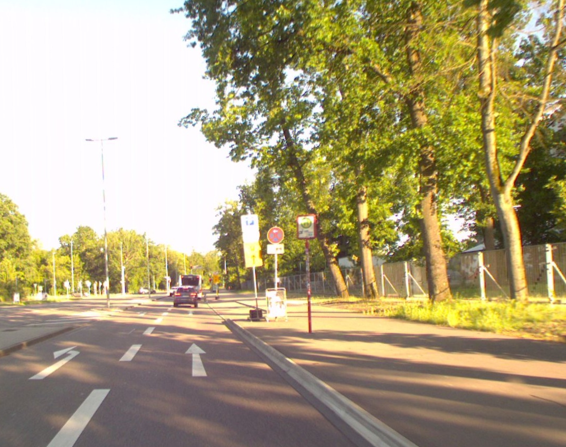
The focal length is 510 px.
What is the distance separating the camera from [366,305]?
77.6 feet

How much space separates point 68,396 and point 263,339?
6310 mm

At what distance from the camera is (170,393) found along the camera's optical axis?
6583 mm

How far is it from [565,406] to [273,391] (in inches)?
128

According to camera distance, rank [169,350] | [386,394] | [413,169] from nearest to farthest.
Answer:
[386,394], [169,350], [413,169]

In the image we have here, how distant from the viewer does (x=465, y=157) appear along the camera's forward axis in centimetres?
1933

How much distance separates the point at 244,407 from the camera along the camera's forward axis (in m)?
6.10

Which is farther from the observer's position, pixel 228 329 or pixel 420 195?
pixel 420 195

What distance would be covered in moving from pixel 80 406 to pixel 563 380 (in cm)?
582

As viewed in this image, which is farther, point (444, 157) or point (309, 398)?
point (444, 157)

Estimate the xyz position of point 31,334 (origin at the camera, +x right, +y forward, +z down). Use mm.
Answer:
(-7248, 13370, 3117)

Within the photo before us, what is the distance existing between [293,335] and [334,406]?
21.1 feet

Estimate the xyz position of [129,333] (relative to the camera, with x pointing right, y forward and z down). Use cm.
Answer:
(-487, 1525, 339)

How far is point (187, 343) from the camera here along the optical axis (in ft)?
41.2

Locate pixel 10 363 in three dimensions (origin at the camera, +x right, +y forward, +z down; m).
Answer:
(-5.40, 9.07, 2.70)

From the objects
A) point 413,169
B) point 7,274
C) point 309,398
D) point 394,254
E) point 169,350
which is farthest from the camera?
point 7,274

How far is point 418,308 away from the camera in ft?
54.1

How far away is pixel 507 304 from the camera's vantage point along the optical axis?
1444 centimetres

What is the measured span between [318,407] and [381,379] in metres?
1.14

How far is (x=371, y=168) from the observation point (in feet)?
64.2

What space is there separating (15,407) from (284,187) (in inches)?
981

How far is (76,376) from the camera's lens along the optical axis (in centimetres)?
779

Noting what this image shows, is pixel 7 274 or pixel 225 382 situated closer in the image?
pixel 225 382
